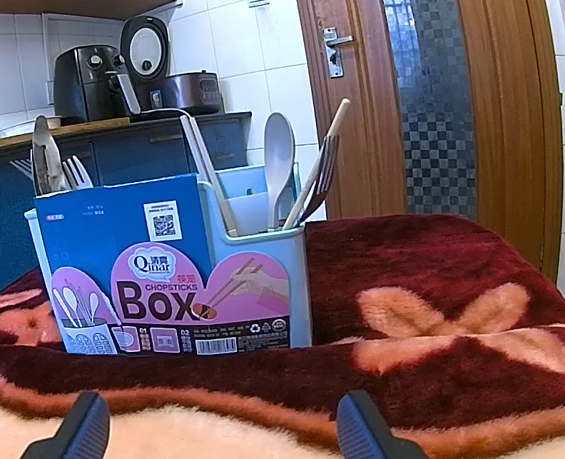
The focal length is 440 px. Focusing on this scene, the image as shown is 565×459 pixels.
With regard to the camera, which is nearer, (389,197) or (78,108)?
(78,108)

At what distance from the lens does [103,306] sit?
10.50 inches

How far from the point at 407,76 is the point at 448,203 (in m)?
0.445

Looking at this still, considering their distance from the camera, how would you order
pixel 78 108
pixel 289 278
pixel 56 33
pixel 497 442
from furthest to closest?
pixel 56 33 > pixel 78 108 > pixel 289 278 > pixel 497 442

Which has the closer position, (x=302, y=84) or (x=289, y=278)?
(x=289, y=278)

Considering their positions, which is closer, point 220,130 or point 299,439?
point 299,439

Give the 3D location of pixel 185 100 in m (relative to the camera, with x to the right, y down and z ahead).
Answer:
(-0.325, -0.455, 1.451)

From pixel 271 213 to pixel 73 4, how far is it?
1.496 m

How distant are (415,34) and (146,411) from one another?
1.440m

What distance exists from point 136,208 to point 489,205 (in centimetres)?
138.1

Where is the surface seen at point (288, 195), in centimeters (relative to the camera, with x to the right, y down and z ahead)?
(0.4, -2.2, 29.3)

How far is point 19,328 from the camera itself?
1.144 ft

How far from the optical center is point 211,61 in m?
1.631

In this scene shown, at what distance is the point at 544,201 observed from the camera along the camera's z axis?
1.287 m

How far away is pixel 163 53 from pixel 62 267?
1.584 metres

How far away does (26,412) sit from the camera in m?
0.210

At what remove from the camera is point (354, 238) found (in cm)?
49.2

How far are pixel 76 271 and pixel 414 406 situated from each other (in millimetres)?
220

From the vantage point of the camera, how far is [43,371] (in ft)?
0.825

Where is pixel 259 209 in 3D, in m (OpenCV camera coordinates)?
(-0.016, -0.014, 0.311)

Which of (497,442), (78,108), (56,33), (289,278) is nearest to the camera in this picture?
(497,442)

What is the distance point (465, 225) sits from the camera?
1.574 feet

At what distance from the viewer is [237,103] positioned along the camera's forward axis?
5.397 ft
